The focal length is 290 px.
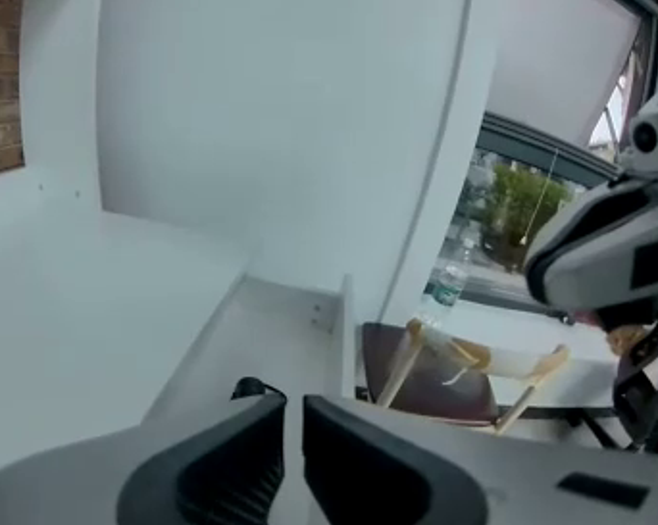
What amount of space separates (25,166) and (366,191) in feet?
2.88

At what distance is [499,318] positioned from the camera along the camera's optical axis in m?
1.22

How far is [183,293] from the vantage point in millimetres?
344

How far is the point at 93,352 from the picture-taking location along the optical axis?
0.23 meters

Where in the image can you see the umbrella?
(249, 391)

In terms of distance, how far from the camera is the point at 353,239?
857mm

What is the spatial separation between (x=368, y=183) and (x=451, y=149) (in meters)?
0.24

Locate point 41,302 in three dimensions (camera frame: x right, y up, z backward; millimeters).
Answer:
(-344, -53, -250)

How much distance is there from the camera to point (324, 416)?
92 mm

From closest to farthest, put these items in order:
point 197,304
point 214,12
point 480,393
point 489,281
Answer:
1. point 197,304
2. point 214,12
3. point 480,393
4. point 489,281

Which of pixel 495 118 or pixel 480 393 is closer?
pixel 480 393

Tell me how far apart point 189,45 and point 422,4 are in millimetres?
616

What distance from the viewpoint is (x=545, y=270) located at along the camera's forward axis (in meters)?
0.12

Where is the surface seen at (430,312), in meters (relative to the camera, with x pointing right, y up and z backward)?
(0.362, -0.178, -1.020)

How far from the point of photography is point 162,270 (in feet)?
1.23

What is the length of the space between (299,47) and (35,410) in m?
0.84

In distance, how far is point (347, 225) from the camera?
83.9cm

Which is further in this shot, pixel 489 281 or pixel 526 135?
pixel 489 281
